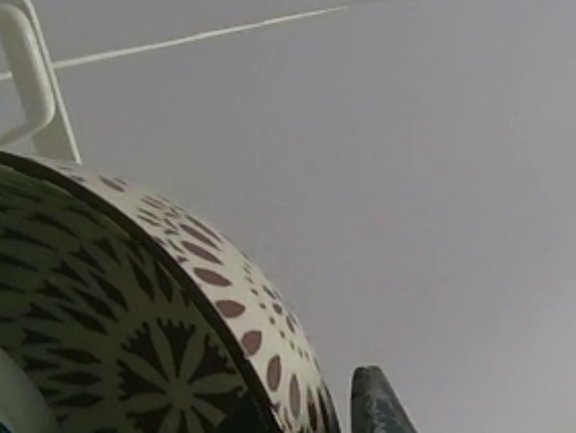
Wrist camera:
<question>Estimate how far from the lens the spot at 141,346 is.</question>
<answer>0.162 metres.</answer>
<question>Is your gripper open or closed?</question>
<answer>It looks open, with the rim of something between its fingers.</answer>
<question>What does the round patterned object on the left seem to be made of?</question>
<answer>It looks like it's made of glazed ceramic, though that's hard to be sure of from here.</answer>
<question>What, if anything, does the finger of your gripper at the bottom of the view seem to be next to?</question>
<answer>A patterned bowl</answer>
